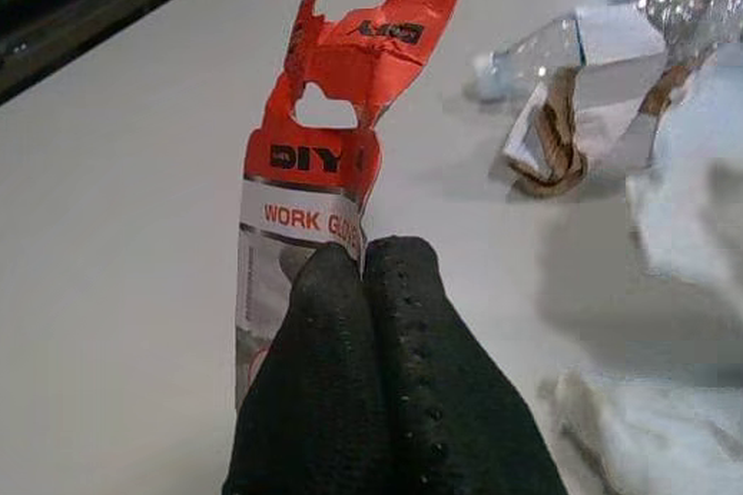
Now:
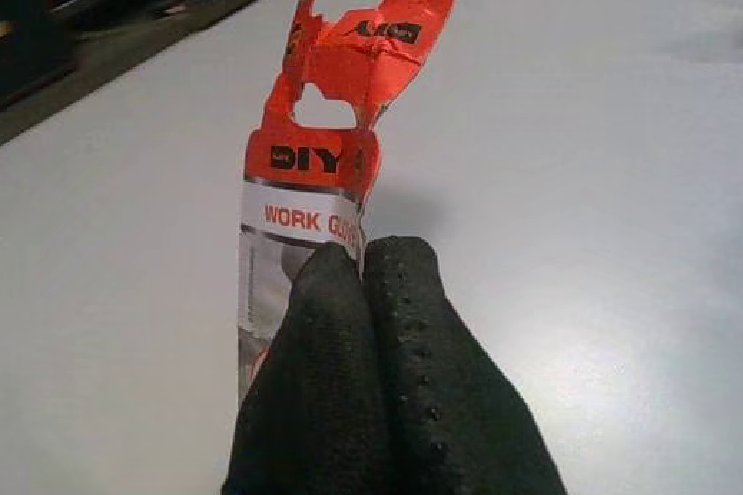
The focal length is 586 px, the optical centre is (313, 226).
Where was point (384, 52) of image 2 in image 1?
moved
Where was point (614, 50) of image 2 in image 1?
[387, 181]
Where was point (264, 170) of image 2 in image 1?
moved
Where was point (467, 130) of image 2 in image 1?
[229, 300]
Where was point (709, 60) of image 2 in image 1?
[474, 197]
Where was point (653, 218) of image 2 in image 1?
hidden
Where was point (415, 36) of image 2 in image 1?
moved
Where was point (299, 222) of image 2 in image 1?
moved
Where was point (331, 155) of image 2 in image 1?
moved
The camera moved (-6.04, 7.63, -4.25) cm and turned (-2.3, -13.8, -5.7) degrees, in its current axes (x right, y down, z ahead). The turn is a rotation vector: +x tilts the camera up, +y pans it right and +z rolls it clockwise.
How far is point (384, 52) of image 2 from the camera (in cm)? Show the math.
Match in image 1: it moved, so can't triangulate
Depth ≈ 10.6 cm
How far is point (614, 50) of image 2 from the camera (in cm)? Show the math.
Match in image 1: (387, 181)
Lens distortion: small
Corrected for the turn = (387, 181) rotated by (2.3, 13.8, 5.7) degrees = (544, 169)
Disparity in y = 169 - 50 = 119 px
Pixels from centre = 169 - 226 = -57 px
Depth = (focal length × move down - pixels from centre × move ahead) / disparity = (586 × 7.63 - (-57) × (-4.25)) / 119 = (4471.18 - 242.25) / 119 = 4228.93 / 119 = 35.5 cm
